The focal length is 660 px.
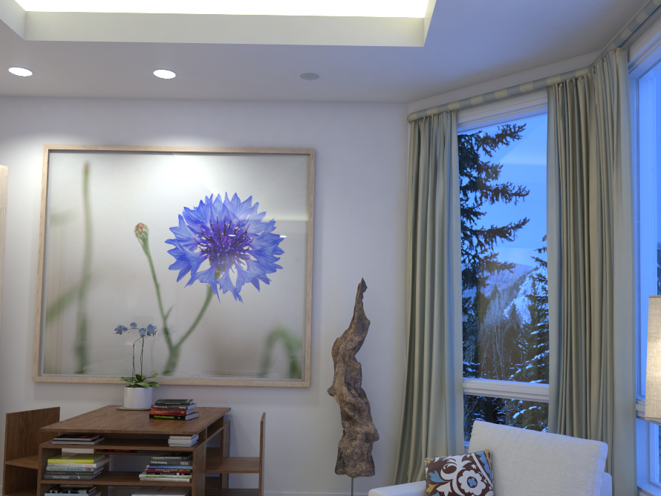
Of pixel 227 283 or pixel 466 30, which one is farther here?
pixel 227 283

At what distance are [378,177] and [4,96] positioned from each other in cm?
239

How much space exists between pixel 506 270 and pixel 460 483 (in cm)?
142

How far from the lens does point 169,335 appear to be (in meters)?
4.01

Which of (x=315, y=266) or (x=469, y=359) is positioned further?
(x=315, y=266)

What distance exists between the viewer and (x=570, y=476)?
7.65ft

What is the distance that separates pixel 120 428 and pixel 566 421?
84.6 inches

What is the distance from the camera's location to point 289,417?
12.9 ft

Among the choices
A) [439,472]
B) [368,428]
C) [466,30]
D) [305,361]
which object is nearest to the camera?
[439,472]

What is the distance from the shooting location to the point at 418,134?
13.1 ft

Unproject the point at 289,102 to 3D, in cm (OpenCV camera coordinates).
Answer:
(-26, -90, 417)

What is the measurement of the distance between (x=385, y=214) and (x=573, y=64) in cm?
134

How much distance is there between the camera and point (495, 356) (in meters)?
3.62

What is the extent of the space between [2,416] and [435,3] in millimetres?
3396

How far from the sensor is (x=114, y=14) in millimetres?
3384

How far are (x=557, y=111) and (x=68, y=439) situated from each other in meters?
2.90

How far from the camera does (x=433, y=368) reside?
12.1 feet

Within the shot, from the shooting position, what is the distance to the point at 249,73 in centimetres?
373

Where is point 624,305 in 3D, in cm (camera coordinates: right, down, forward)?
(128, 25, 282)

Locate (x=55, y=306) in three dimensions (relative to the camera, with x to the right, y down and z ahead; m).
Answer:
(-1.69, 0.36, 4.05)

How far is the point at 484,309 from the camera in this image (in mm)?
3696

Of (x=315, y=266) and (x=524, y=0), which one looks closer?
(x=524, y=0)

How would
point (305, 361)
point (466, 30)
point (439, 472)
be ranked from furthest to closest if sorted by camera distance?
point (305, 361) → point (466, 30) → point (439, 472)
